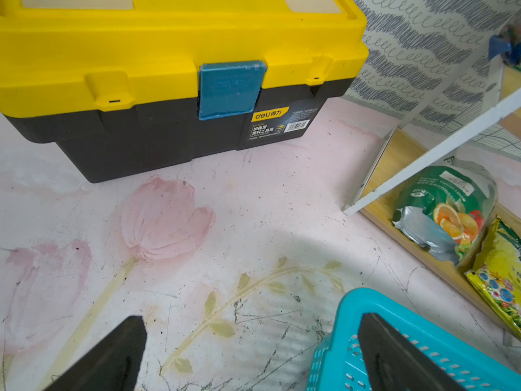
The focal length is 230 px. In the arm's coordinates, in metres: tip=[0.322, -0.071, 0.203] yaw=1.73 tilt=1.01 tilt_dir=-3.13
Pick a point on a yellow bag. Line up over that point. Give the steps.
Yellow bag: pixel (513, 282)
Where the gripper would land: (215, 334)
Offset right in the image: about 0.381 m
Offset up in the image: about 0.053 m
Image right, in the arm's axes = (cos(yaw), sin(yaw)) = (cos(1.73), sin(1.73)) = (-0.159, 0.987)
Image up, in the arm's axes = (-sin(yaw), cos(yaw)) = (-0.987, -0.159)
Move = offset right * image right + offset up * image up = 0.381 * (-0.159, 0.987) + 0.053 * (-0.987, -0.159) = (-0.113, 0.368) m
New position = tip + move = (0.322, -0.071) + (-0.113, 0.368) = (0.209, 0.297) m
Distance to move = sqrt((-0.113)^2 + 0.368^2) = 0.385 m
Lined up already (within 0.02 m)? 0.385 >= 0.02, so no
